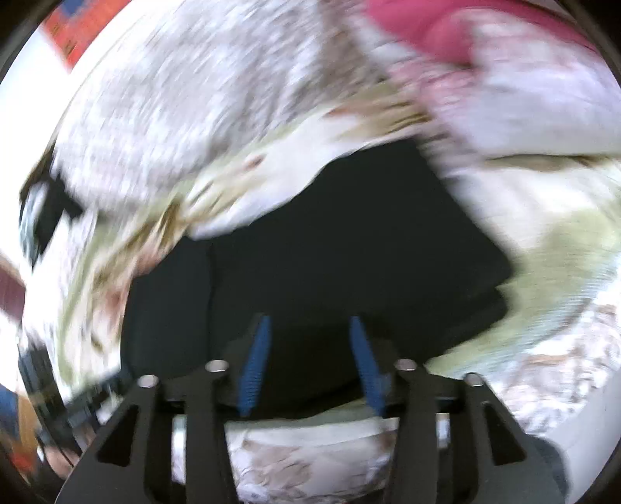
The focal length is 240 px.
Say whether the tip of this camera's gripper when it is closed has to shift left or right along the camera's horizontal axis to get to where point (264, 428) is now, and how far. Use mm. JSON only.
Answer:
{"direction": "left", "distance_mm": 38}

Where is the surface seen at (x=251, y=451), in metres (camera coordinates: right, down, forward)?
(-0.051, 0.167, 0.154)

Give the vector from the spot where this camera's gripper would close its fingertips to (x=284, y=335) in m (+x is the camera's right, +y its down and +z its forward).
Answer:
(-0.019, 0.019, 0.038)

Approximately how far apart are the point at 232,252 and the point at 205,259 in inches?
1.74

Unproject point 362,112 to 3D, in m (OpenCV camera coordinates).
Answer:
(0.084, -0.235, 0.321)

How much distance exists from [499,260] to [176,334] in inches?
11.92

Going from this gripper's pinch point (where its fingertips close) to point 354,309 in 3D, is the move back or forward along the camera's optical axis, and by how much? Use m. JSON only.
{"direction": "forward", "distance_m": 0.022}

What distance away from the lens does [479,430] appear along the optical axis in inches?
1.68

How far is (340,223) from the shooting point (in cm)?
18.8

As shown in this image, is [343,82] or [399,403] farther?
[343,82]

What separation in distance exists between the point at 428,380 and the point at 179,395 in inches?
3.36

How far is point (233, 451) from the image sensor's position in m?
0.155

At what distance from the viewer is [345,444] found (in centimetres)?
14.2

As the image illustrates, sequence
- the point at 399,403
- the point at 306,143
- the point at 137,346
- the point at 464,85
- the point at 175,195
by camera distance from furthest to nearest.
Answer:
the point at 175,195 → the point at 306,143 → the point at 137,346 → the point at 464,85 → the point at 399,403

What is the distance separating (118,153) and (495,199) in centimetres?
75.7

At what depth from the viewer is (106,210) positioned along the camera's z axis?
51.4cm

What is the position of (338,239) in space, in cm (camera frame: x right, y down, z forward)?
(2.3, -1.6, 18.2)

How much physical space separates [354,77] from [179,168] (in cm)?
44.4

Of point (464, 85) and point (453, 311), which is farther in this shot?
point (464, 85)

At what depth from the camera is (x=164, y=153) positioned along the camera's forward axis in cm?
45.2

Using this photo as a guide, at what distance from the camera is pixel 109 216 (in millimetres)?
541

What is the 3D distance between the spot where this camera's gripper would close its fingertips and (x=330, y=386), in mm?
48

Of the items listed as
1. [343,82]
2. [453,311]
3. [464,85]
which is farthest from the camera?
[343,82]

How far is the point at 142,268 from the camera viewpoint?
362 millimetres

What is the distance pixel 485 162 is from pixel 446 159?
0.154 ft

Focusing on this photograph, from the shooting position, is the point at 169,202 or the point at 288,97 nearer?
the point at 288,97

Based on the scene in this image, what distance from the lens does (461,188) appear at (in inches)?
7.04
